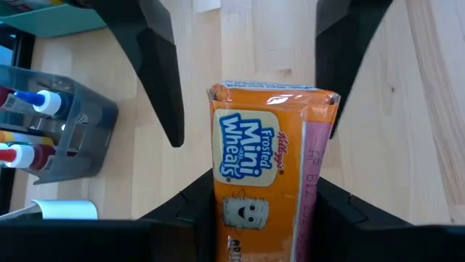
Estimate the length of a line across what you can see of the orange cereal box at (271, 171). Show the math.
Physical span ≈ 3.2 cm
Opposite edges: (213, 171), (319, 171)
Span in pixels = 319 - 213 = 106 px
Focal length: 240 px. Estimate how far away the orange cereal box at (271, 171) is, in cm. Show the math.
Distance = focal length * physical span / span in pixels = 240 * 3.2 / 106 = 7.2 cm
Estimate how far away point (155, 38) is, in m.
0.098
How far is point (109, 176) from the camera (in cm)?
35.2
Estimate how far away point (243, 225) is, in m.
0.075
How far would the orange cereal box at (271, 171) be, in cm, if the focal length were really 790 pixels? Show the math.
Distance = focal length * physical span / span in pixels = 790 * 3.2 / 106 = 23.8 cm
